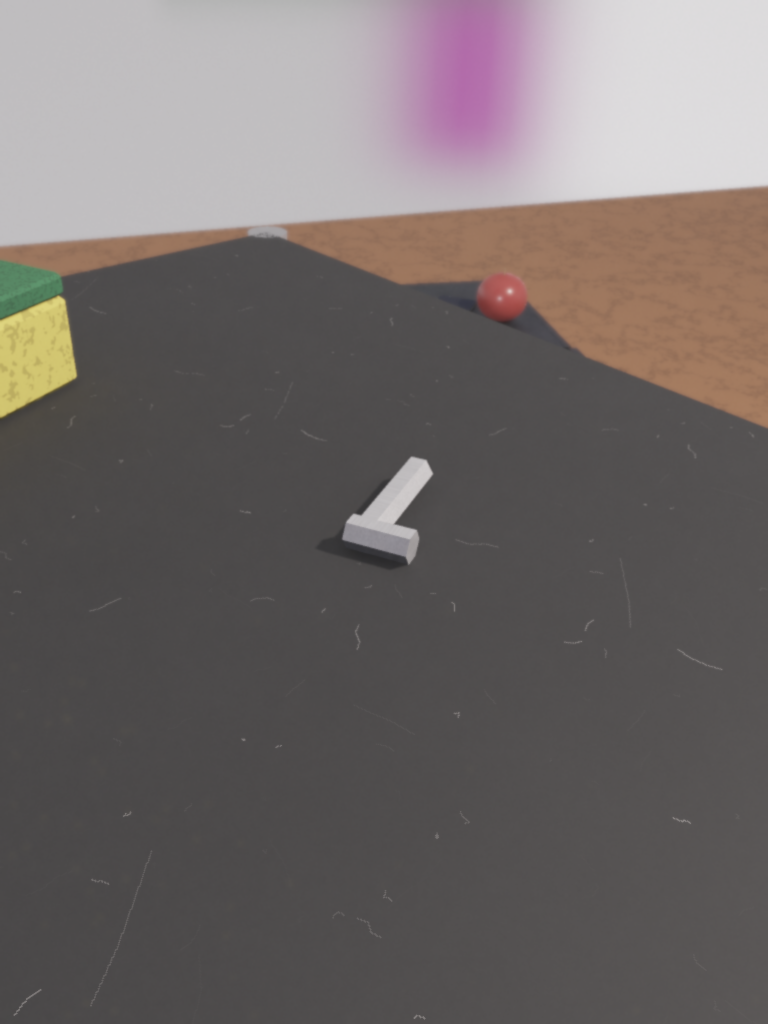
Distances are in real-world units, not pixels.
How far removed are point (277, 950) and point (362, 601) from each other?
7.7cm

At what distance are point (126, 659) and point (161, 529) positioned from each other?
4.3 centimetres

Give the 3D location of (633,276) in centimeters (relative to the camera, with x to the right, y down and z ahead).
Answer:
(111.2, -105.0, 427.3)

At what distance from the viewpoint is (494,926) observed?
132 mm

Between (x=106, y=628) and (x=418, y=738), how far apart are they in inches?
2.55

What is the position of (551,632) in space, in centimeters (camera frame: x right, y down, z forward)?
(3.3, 2.3, 18.6)

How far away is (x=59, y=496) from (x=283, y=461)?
5.4 centimetres

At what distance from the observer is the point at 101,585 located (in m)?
0.20

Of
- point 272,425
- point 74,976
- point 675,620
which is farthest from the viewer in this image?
point 272,425

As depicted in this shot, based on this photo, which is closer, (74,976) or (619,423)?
(74,976)

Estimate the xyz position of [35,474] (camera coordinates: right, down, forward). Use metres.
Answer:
(-0.084, -0.009, 0.231)

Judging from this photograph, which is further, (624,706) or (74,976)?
(624,706)

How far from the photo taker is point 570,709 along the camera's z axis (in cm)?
16.9

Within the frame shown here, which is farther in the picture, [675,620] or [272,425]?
[272,425]

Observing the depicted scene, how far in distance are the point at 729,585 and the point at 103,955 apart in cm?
13.9

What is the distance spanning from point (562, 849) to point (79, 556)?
11.7 centimetres

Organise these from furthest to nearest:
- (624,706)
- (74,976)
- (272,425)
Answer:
(272,425)
(624,706)
(74,976)

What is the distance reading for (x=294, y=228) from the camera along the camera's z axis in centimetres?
474.4

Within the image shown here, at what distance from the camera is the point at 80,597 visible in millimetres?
191

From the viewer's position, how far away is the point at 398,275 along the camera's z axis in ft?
13.76

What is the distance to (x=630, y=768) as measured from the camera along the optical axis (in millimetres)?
157

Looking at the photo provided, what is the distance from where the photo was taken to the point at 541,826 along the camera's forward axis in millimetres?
147

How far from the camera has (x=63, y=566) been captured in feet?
0.66
